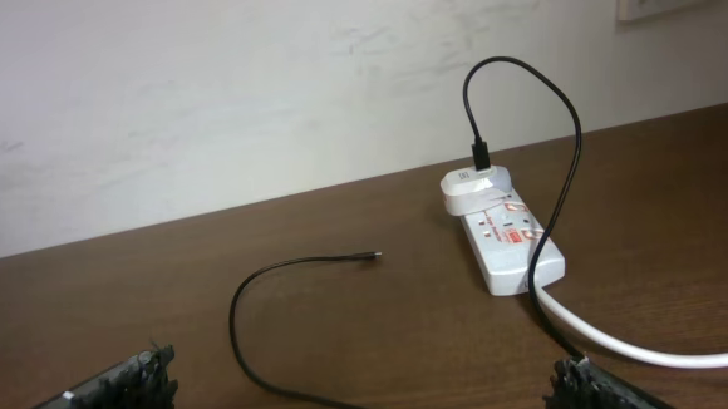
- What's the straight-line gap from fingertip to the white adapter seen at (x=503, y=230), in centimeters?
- ~31.4 centimetres.
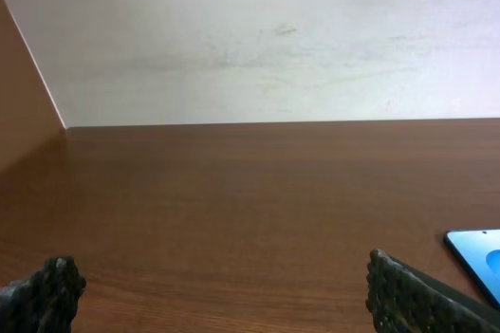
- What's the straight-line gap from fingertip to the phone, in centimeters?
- ~31.2 centimetres.
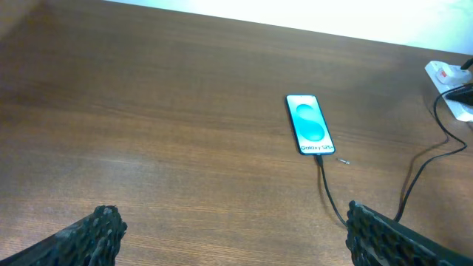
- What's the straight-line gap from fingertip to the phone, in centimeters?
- ~45.0 centimetres.
